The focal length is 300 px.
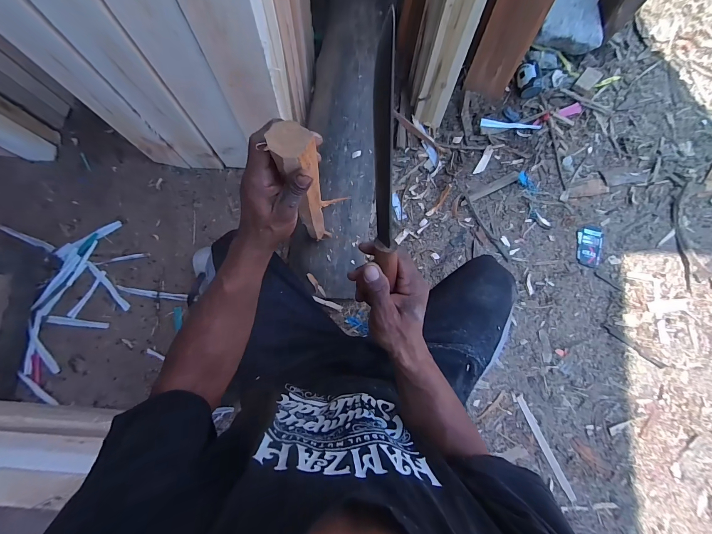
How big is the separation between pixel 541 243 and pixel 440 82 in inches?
20.46

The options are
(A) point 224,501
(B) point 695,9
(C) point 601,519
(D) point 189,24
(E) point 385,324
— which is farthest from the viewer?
(B) point 695,9

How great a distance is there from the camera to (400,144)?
887 mm

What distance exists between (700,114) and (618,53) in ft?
1.02

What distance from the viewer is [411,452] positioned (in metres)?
0.34

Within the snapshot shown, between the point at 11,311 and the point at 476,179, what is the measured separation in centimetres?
128.8

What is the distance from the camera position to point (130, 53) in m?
0.52

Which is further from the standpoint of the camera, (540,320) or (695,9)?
(695,9)

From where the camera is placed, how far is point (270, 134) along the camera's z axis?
269 mm

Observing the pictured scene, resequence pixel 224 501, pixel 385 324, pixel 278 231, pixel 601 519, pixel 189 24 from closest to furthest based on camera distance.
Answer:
pixel 224 501 → pixel 385 324 → pixel 278 231 → pixel 189 24 → pixel 601 519

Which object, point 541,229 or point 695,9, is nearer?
point 541,229

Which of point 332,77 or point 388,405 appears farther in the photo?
point 332,77

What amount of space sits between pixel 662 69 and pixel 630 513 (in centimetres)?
128.1

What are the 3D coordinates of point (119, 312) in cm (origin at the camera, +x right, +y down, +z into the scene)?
(-65.9, 12.6, 84.7)

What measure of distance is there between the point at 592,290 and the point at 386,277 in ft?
2.75

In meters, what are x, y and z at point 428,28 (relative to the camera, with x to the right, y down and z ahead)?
(0.177, -0.583, 0.744)

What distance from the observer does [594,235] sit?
86.2 cm

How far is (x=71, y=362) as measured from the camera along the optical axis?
2.704 ft

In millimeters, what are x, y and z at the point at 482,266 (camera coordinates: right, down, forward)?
(240, 0, 577)

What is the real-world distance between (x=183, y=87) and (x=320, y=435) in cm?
67.0

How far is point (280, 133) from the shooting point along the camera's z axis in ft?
0.88

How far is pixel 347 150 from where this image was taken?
2.546 ft

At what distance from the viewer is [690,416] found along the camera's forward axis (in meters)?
0.80
